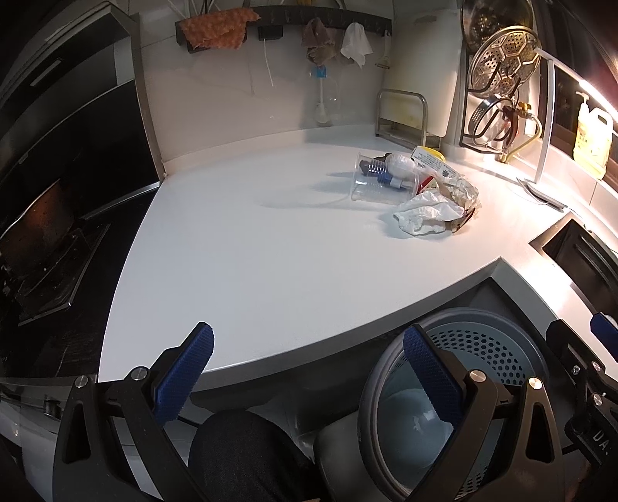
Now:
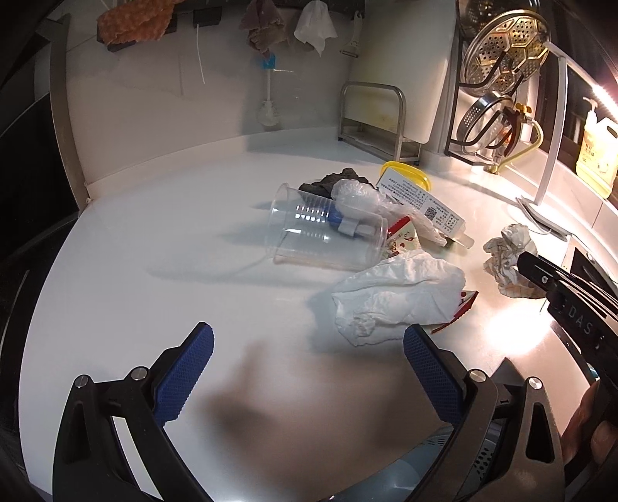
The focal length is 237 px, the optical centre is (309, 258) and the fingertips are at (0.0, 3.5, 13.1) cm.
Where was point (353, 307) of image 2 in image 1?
[408, 215]
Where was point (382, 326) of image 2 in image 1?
[426, 224]
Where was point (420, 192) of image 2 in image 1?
[437, 161]
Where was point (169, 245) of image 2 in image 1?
[270, 192]
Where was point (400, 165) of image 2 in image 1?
[425, 148]
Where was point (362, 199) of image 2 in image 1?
[404, 164]
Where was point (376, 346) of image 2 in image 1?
[425, 235]
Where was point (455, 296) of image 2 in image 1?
[462, 208]
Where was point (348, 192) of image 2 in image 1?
[396, 160]
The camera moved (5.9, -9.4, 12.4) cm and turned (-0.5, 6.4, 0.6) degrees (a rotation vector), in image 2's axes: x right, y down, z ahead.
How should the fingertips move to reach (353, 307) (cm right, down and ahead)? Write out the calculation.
Match in image 1: (408, 215)
Lens distortion: too large to triangulate
Depth by eye ≈ 17.4 cm
Right of the camera = (x - centre x) · depth / focal length = (353 - 309) · 17.4 / 237 = 3.2 cm
Down from the camera = (y - centre y) · depth / focal length = (307 - 258) · 17.4 / 237 = 3.6 cm
From the fingertips = (right, down, depth) - fingertips = (3.2, 3.6, 17.4) - (0.0, 3.5, 13.1) = (3.2, 0.1, 4.3) cm
If I closed now, would that point be between the fingertips? no
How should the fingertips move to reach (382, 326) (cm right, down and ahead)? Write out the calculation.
Match in image 1: (426, 224)
Lens distortion: too large to triangulate
Depth by eye ≈ 16.3 cm
Right of the camera ≈ 5.3 cm
Down from the camera ≈ 5.0 cm
From the fingertips = (right, down, depth) - fingertips = (5.3, 5.0, 16.3) - (0.0, 3.5, 13.1) = (5.3, 1.5, 3.2) cm
If I closed now, would that point be between the fingertips? no
